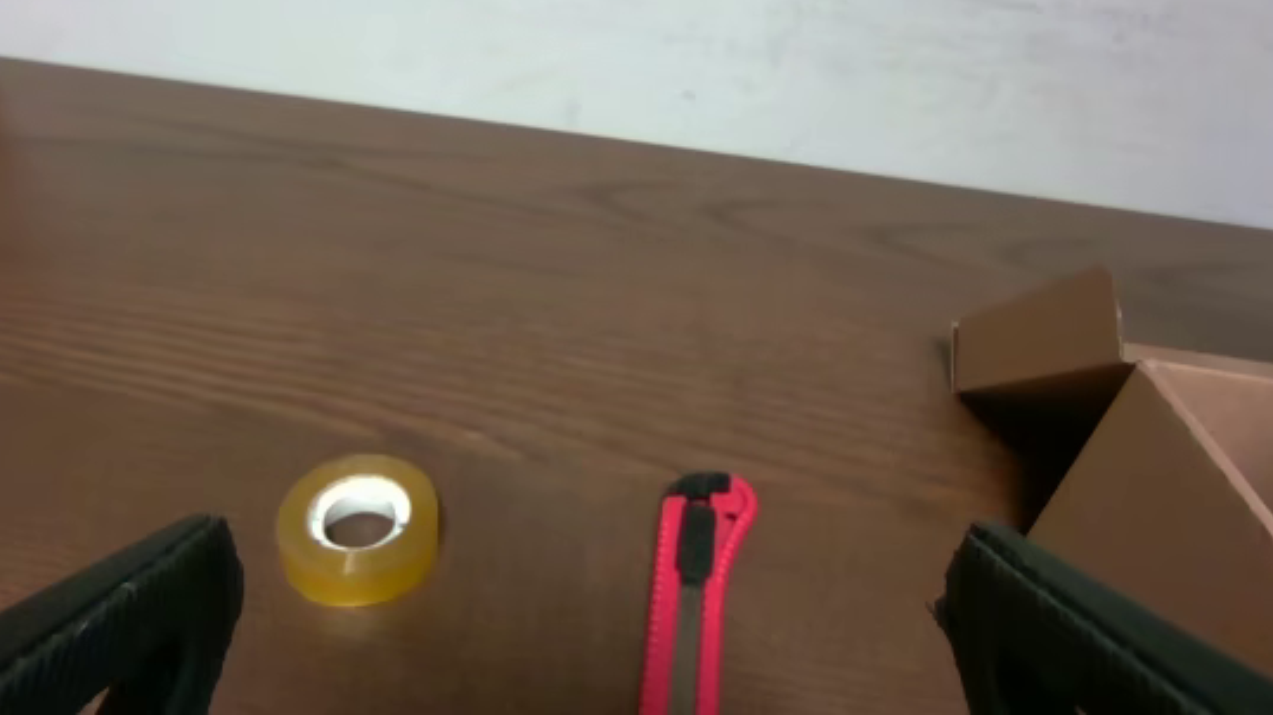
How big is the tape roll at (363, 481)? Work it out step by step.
Actual size ≈ 5.5 cm
Opposite edges: (278, 530), (436, 530)
Size in pixels = 436 - 278 = 158 px
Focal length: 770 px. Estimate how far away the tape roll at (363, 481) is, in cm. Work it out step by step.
Depth = focal length × actual size / size in pixels = 770 × 5.5 / 158 = 26.8 cm
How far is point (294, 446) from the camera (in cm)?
32.3
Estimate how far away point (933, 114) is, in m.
0.567
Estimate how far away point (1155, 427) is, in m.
0.244
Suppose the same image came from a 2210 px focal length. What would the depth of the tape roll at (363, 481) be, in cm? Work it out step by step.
Depth = focal length × actual size / size in pixels = 2210 × 5.5 / 158 = 76.9 cm
